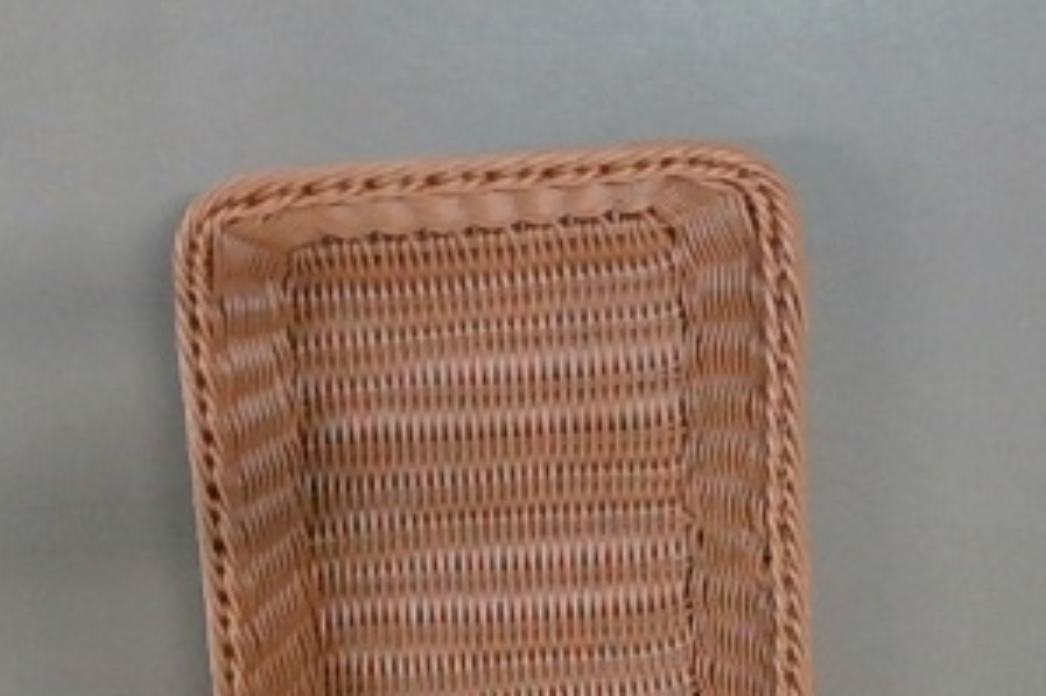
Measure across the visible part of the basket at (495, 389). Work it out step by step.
Real span ≈ 24.3 cm
Edge pixels: (206, 581), (803, 538)
Apparent span = √((803 − 206)² + (581 − 538)²) = 599 px
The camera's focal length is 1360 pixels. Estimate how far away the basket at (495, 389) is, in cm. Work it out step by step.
Depth = focal length × real span ÷ apparent span = 1360 × 24.3 ÷ 599 = 55.2 cm
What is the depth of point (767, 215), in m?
0.522
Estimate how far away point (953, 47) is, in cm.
57.2
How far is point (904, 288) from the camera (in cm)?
58.7
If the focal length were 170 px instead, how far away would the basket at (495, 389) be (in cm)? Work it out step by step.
Depth = focal length × real span ÷ apparent span = 170 × 24.3 ÷ 599 = 6.9 cm
